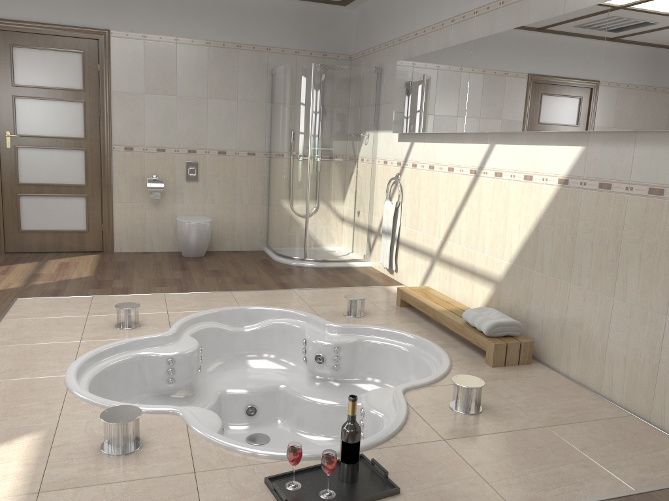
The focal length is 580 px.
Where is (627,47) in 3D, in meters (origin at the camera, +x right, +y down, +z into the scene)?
(1.33, -0.92, 2.62)

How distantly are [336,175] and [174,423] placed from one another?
11.4 feet

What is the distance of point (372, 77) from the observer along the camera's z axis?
544 centimetres

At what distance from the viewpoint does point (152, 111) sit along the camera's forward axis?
5.70 metres

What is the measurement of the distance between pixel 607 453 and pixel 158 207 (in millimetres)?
4745

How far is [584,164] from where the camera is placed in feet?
9.83

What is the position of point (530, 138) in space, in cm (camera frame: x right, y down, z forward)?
(115, -66, 340)

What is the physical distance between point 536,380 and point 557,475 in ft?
3.08

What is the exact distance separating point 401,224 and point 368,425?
2601mm

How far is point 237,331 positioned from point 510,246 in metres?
1.91

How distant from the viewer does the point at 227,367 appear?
397 centimetres

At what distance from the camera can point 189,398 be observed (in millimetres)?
3494

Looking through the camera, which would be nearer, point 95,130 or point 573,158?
point 573,158

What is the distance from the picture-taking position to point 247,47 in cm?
587

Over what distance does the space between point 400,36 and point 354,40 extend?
1.19 meters

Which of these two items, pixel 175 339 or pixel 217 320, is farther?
pixel 217 320

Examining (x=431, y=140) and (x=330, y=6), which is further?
(x=330, y=6)

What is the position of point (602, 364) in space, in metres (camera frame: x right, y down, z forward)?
(1.34, 0.57, 2.89)

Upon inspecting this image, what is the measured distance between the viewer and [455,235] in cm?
423

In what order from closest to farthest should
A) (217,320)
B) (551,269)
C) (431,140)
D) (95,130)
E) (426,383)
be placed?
(426,383)
(551,269)
(217,320)
(431,140)
(95,130)

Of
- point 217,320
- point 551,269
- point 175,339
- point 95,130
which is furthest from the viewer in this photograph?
point 95,130

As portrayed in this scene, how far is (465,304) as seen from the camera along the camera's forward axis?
13.5ft

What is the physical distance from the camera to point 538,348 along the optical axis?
132 inches
